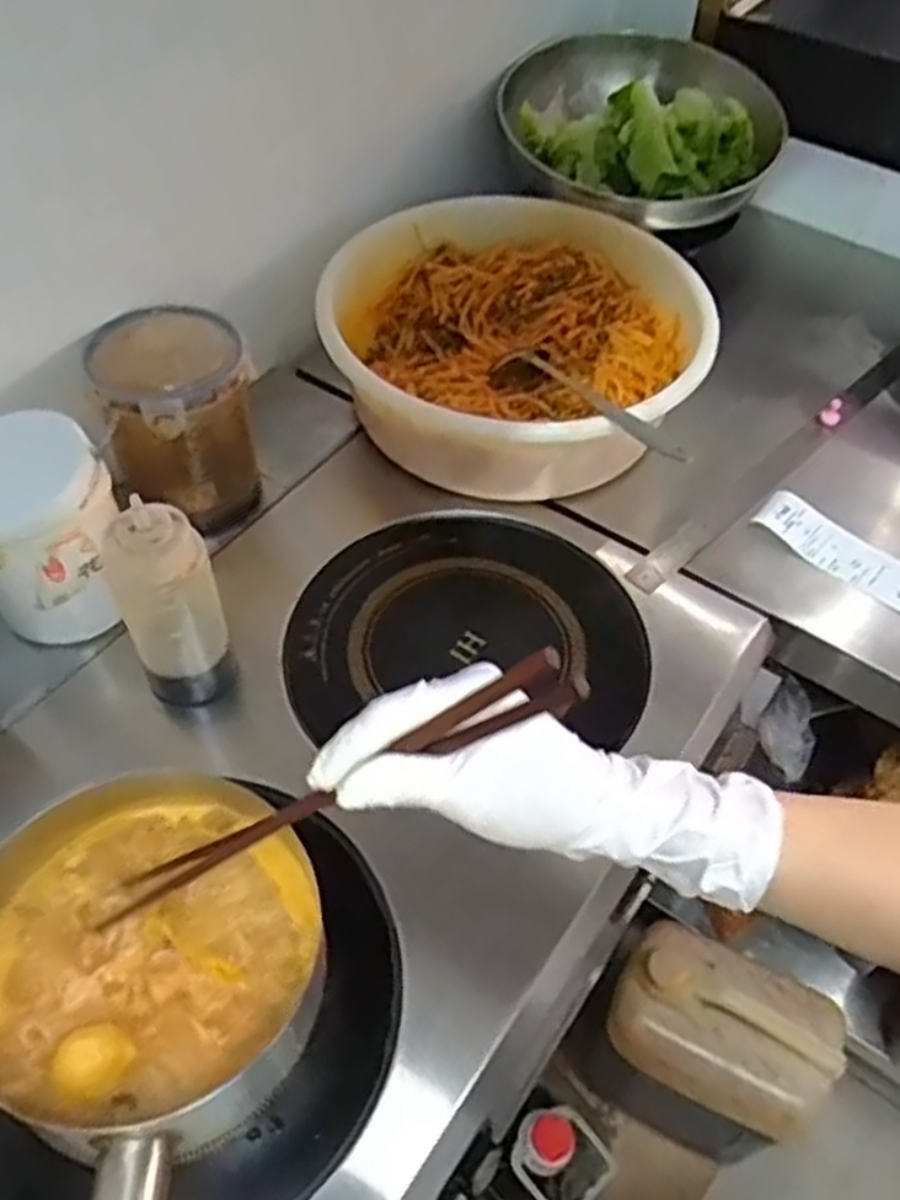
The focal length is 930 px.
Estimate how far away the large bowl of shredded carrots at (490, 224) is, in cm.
85.7
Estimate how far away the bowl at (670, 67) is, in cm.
97.5
